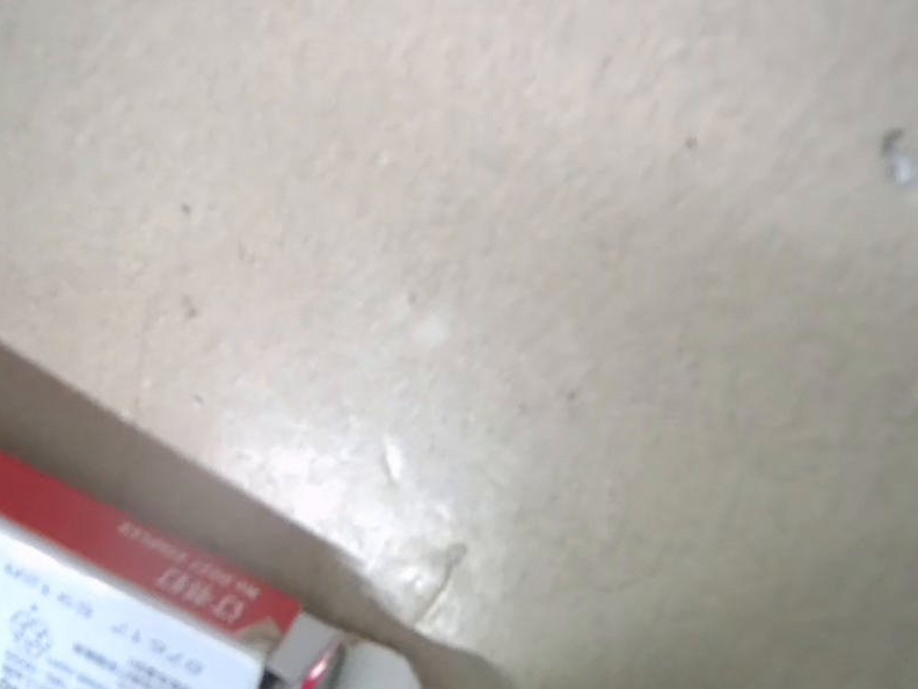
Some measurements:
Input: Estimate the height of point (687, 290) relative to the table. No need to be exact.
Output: 0in
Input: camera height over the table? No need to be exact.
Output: 3in
